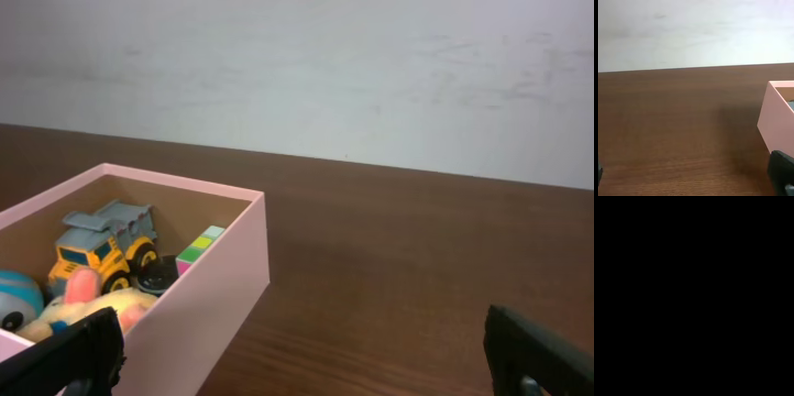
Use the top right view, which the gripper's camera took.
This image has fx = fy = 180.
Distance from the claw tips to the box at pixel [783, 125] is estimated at 21.6 centimeters.
